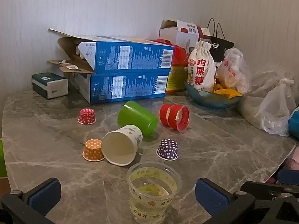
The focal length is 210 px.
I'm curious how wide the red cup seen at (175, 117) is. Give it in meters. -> Just about 0.091 m.
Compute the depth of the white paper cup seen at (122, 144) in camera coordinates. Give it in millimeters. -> Roughly 398 mm.
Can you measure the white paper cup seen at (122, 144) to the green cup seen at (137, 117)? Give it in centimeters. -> It's about 12.3 cm.
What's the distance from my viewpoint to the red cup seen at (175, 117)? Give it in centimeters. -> It's about 53.9 cm away.
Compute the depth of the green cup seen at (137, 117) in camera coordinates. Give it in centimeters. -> The depth is 50.1 cm.
